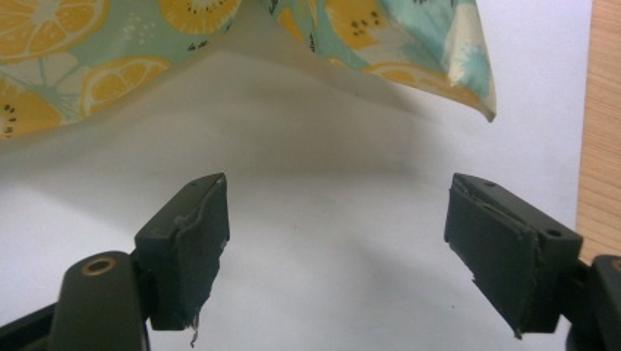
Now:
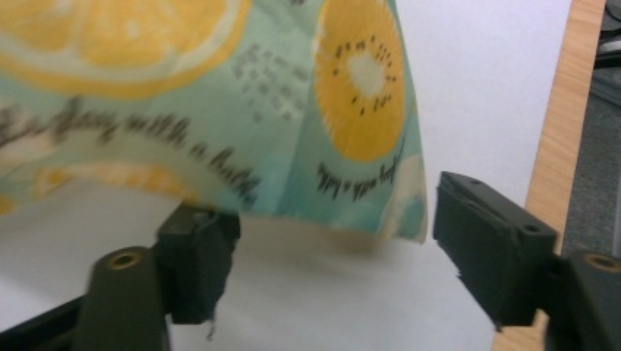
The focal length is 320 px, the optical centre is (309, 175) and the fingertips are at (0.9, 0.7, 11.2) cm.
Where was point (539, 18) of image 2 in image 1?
out of view
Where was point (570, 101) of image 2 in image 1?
[611, 41]
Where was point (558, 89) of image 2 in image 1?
[598, 32]
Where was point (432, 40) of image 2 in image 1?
out of view
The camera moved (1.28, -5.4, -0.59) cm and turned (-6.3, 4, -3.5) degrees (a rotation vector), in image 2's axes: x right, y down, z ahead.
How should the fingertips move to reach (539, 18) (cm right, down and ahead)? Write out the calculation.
Match in image 1: out of view, so can't triangulate
Depth by eye ~ 24.1 cm
Right of the camera ~ 17.5 cm
Down from the camera ~ -12.0 cm
Offset = (right, down, depth) - fingertips = (17.5, -12.0, 24.1) - (0.9, 0.7, 11.2) = (16.6, -12.7, 12.9) cm
Between the fingers? no
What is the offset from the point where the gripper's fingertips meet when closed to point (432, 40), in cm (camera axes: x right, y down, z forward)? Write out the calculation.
Match in image 1: out of view, so can't triangulate
Depth by eye ~ 21.5 cm
Right of the camera = (x - centre x) * depth / focal length = (432 - 309) * 21.5 / 320 = 8.3 cm
Down from the camera = (y - centre y) * depth / focal length = (40 - 175) * 21.5 / 320 = -9.1 cm
Offset = (right, down, depth) - fingertips = (8.3, -9.1, 21.5) - (0.9, 0.7, 11.2) = (7.4, -9.8, 10.3) cm
Between the fingers? no
